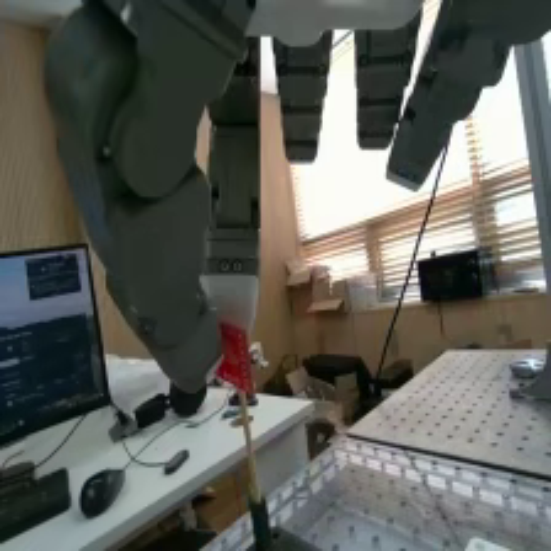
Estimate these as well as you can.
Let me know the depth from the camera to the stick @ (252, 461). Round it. About 0.28m.
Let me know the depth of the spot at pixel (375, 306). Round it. About 3.04m.
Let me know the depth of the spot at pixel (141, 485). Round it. About 0.63m.
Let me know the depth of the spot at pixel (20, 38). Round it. About 2.29m.
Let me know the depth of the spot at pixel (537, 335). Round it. About 2.11m.
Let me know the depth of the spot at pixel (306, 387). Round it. About 2.79m.
